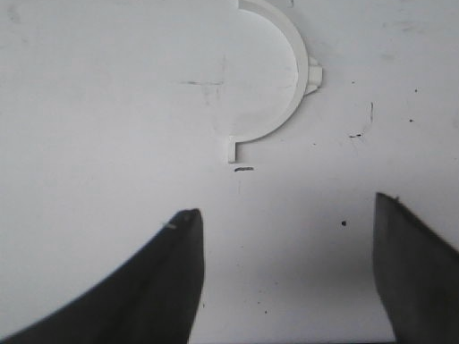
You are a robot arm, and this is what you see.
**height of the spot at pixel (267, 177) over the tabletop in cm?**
0.0 cm

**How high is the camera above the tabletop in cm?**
36.0 cm

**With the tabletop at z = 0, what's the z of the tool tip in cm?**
24.2 cm

